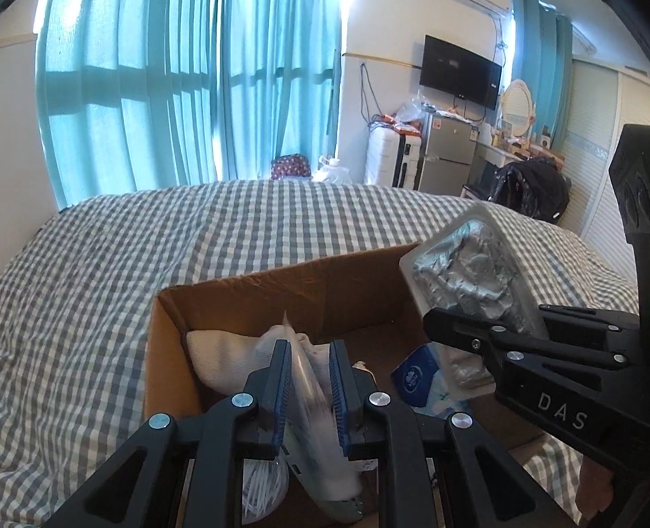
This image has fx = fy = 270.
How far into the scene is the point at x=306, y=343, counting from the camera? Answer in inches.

Depth: 7.4 inches.

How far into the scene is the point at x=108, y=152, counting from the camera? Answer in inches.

Depth: 25.7 inches.

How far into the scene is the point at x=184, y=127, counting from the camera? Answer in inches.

Depth: 46.7 inches.

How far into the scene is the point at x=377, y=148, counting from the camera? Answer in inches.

Depth: 65.7 inches.

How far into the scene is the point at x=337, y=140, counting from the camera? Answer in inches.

Depth: 75.2 inches.

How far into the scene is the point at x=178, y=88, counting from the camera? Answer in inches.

Depth: 40.3 inches.

